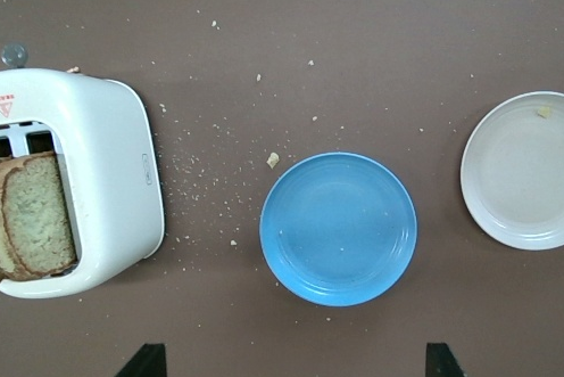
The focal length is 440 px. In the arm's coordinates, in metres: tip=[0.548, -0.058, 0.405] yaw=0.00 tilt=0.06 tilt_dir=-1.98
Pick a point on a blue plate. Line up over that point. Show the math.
Blue plate: at (338, 214)
Spot straight below the gripper: (325, 189)
Error right in the picture ≈ 0.016 m
Error up in the picture ≈ -0.034 m
Picture right, in the arm's axes = (cos(yaw), sin(yaw)) = (cos(0.00), sin(0.00)) = (1.000, 0.000)
Picture up, in the arm's axes = (-sin(yaw), cos(yaw)) = (0.000, 1.000)
Move = error right · picture right + error up · picture up = 0.016 · (1.000, 0.000) + (-0.034) · (0.000, 1.000) = (0.016, -0.034) m
New position = tip + move = (0.548, -0.058) + (0.016, -0.034) = (0.564, -0.092) m
Distance to move = √(0.016² + (-0.034)²) = 0.038 m
Lined up before moving (within 0.02 m)? 0.038 ≥ 0.02, so no
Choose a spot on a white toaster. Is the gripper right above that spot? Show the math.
White toaster: at (17, 112)
Spot straight below the gripper: (325, 189)
Error right in the picture ≈ -0.279 m
Error up in the picture ≈ 0.100 m
Picture right, in the arm's axes = (cos(yaw), sin(yaw)) = (cos(0.00), sin(0.00)) = (1.000, 0.000)
Picture up, in the arm's axes = (-sin(yaw), cos(yaw)) = (0.000, 1.000)
Move = error right · picture right + error up · picture up = -0.279 · (1.000, 0.000) + 0.100 · (0.000, 1.000) = (-0.279, 0.100) m
New position = tip + move = (0.548, -0.058) + (-0.279, 0.100) = (0.269, 0.042) m
Distance to move = √((-0.279)² + 0.100²) = 0.296 m
Lined up (within 0.02 m)? 0.296 ≥ 0.02, so no
